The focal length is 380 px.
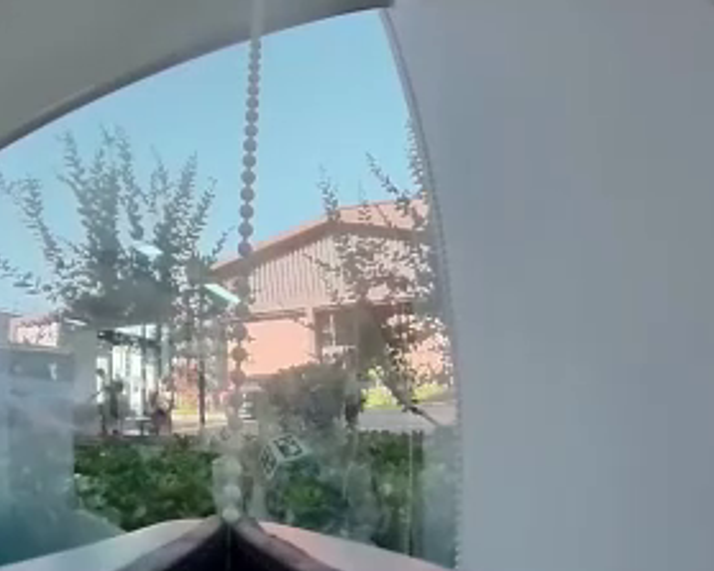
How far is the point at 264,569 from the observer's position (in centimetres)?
8.0

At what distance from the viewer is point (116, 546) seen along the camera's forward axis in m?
0.07

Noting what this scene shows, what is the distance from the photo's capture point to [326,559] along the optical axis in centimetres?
8.1

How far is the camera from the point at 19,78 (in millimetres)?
336

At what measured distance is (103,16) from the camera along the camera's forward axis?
342 mm

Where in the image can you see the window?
(159,359)

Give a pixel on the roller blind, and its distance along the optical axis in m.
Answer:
(136, 1), 0.345 m

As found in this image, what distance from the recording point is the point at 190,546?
0.08 m

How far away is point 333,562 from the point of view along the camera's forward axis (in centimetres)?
8.0

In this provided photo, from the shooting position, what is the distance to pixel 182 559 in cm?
7.2

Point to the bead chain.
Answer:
(249,180)
